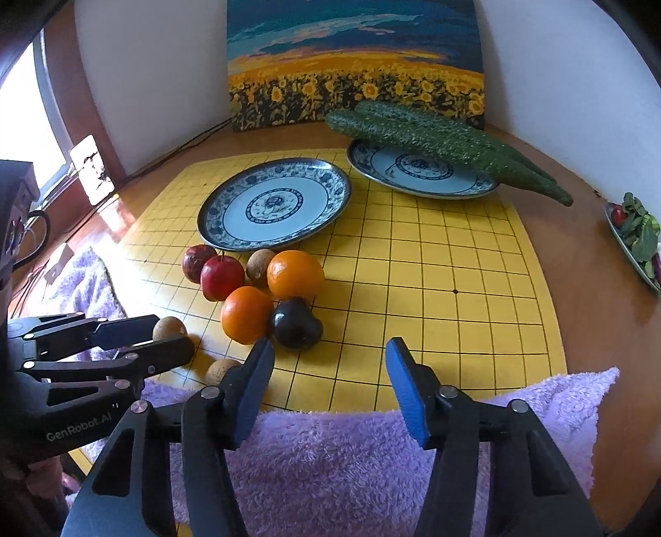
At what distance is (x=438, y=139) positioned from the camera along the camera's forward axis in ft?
0.69

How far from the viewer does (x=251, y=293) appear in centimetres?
14.0

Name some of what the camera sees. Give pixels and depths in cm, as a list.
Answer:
- orange (247, 315): 13.4 cm
- blue-patterned plate (215, 231): 21.0 cm
- dark plum-like fruit (296, 324): 13.1 cm
- sunflower painting (355, 83): 35.2 cm
- red apple (222, 278): 15.1 cm

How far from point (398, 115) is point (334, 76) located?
199mm

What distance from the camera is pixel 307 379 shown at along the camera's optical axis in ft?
0.44

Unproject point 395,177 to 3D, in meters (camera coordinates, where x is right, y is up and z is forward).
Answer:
(0.065, 0.103, 0.241)

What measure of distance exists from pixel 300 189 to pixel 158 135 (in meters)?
0.47

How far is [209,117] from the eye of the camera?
452 mm

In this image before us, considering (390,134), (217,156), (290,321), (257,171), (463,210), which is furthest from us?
(217,156)

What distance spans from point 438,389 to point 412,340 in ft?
0.22

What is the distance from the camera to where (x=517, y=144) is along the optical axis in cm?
33.1

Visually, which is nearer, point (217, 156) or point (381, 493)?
point (381, 493)

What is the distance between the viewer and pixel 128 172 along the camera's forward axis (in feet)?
1.39

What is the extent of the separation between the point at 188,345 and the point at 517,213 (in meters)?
0.31

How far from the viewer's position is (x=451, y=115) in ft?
1.16

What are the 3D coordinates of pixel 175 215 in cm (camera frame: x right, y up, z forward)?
(-18.7, 7.5, 25.6)

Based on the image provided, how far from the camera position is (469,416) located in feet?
0.20

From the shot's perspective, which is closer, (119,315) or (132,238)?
(119,315)
